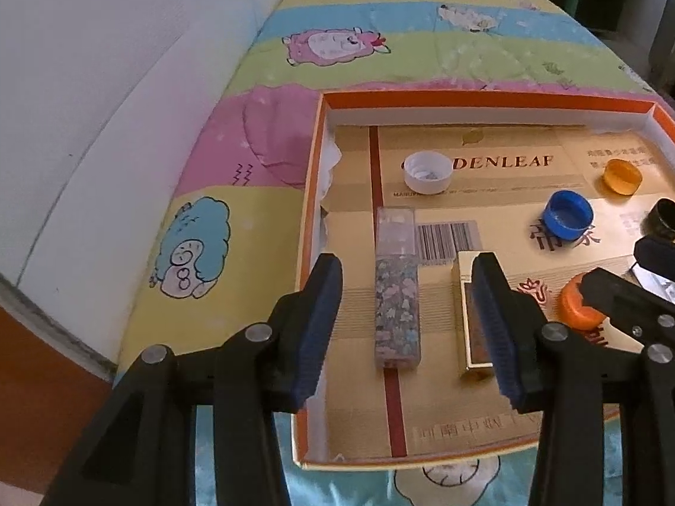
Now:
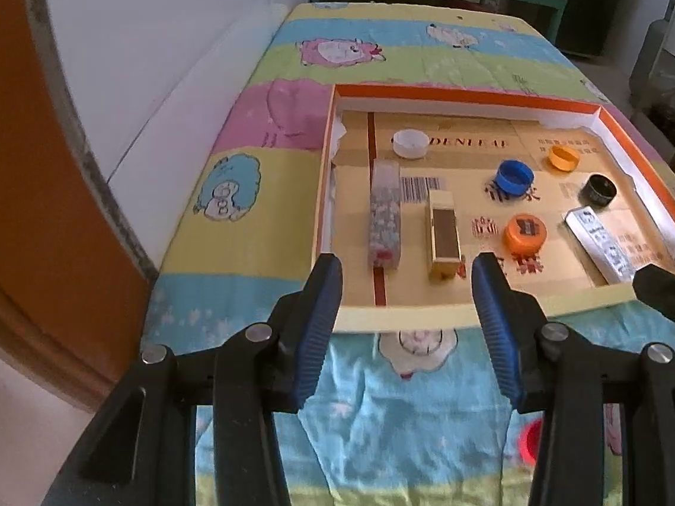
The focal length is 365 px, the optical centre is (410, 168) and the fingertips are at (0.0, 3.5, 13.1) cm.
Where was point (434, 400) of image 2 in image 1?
out of view
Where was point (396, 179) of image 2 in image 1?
[410, 232]
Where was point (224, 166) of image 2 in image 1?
[187, 217]
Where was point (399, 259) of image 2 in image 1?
[420, 360]
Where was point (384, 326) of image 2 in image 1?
[401, 453]
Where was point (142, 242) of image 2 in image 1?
[83, 337]
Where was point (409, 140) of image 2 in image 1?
[426, 168]
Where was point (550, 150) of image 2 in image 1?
[605, 166]
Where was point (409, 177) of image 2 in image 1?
[428, 224]
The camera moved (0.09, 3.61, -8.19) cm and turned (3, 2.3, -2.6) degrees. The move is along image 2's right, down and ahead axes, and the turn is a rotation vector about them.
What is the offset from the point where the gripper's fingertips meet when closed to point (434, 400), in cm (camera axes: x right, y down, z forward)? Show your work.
In image 1: out of view, so can't triangulate
Estimated depth ≈ 16.3 cm
Right of the camera ≈ 1.3 cm
Down from the camera ≈ 12.2 cm
From the fingertips = (right, down, depth) - fingertips = (1.3, 12.2, 16.3) - (0.0, 3.5, 13.1) = (1.3, 8.7, 3.2) cm
Between the fingers? no
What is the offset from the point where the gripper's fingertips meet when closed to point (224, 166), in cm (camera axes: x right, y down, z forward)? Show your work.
In image 1: (187, 217)
Lens distortion: too large to triangulate
Estimated depth ≈ 27.7 cm
Right of the camera ≈ -15.5 cm
Down from the camera ≈ -0.2 cm
From the fingertips = (right, down, depth) - fingertips = (-15.5, -0.2, 27.7) - (0.0, 3.5, 13.1) = (-15.5, -3.7, 14.6) cm
Between the fingers? no
